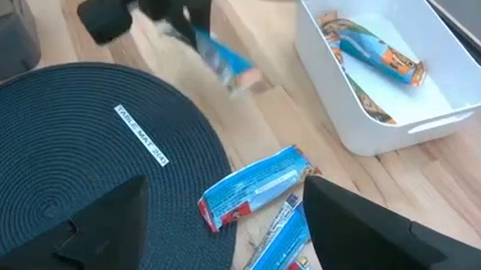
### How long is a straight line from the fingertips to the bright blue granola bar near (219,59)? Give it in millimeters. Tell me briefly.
Measured from the fingertips, the bright blue granola bar near (219,59) is 261 millimeters away.

